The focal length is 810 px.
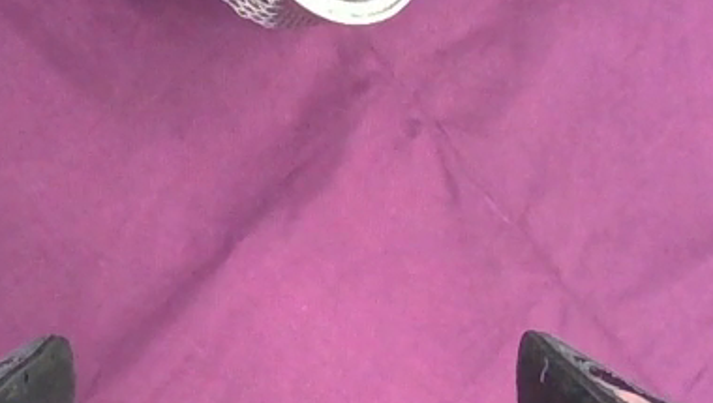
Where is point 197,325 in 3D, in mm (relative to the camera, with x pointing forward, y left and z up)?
(280, 56, -44)

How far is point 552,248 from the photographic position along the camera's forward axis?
33.6 centimetres

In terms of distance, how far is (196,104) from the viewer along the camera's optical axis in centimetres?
27.9

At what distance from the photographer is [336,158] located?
29.8 centimetres

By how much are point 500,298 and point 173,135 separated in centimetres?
14.4

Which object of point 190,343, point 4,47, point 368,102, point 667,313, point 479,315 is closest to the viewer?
point 4,47

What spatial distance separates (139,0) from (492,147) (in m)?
0.14

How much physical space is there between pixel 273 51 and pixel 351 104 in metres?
0.04

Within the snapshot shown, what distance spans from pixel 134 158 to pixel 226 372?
82 mm

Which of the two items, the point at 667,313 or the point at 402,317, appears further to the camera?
the point at 667,313

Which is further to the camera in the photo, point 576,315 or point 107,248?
point 576,315

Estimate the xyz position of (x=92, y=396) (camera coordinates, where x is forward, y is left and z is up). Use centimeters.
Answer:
(26.7, 9.0, -6.6)

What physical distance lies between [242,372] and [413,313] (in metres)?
0.07

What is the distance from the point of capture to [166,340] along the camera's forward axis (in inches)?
10.87

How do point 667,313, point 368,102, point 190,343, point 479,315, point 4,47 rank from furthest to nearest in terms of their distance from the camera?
point 667,313 → point 479,315 → point 368,102 → point 190,343 → point 4,47

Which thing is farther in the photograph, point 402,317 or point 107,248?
point 402,317

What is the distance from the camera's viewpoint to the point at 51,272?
0.857ft

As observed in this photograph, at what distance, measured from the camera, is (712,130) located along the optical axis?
36.5cm

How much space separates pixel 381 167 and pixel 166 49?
0.09 m

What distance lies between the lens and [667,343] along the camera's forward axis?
0.36 meters

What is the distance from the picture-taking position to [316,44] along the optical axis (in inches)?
11.58

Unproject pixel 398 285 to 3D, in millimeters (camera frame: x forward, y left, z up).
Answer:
(310, -15, -33)

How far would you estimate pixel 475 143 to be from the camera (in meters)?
0.32
